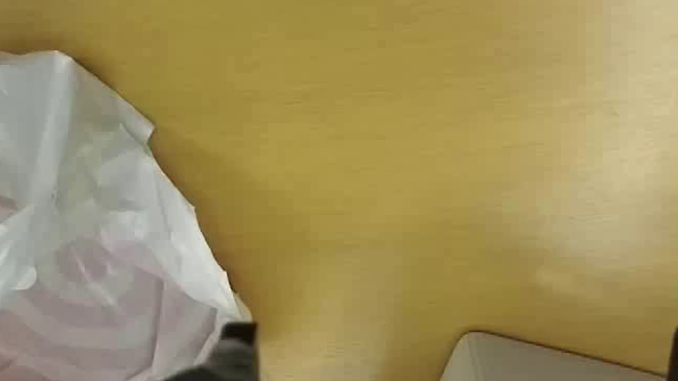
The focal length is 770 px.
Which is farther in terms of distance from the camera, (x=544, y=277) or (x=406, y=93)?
(x=544, y=277)

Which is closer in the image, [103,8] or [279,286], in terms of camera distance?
[103,8]

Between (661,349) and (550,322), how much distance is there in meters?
0.096

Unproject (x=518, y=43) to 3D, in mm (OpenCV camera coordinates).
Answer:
(120, -98, 525)

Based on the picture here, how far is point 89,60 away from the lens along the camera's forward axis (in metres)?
0.540

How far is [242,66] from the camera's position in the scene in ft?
1.766

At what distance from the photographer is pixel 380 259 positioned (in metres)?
0.597

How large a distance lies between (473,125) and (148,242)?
0.848 ft

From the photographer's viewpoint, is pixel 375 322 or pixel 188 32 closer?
pixel 188 32

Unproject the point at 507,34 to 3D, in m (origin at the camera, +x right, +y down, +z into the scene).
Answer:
(0.112, -0.103, 0.523)

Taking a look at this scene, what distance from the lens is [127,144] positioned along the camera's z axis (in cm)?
53.0

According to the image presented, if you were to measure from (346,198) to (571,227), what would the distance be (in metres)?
0.171

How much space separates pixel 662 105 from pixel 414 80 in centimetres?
17.2

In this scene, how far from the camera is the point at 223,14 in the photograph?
1.721 feet

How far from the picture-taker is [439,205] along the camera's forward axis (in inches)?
22.69

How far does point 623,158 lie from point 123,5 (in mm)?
364

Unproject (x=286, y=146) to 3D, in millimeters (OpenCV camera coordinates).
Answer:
(-38, -31, 561)

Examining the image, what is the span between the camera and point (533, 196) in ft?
1.872

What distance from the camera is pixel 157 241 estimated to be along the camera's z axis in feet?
1.908

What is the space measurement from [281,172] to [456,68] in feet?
0.478

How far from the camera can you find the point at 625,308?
608 millimetres
